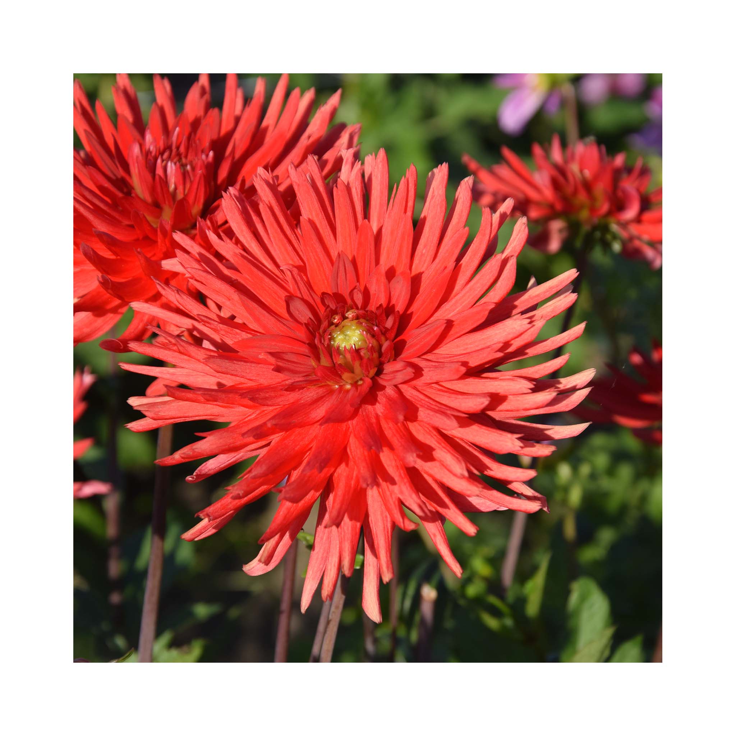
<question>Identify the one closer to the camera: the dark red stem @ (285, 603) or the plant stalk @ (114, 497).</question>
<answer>That would be the dark red stem.</answer>
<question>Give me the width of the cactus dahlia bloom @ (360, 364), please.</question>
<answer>Just about 13.5 centimeters.</answer>
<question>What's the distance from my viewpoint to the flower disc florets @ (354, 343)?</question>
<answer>Its depth is about 31.4 centimeters.</answer>
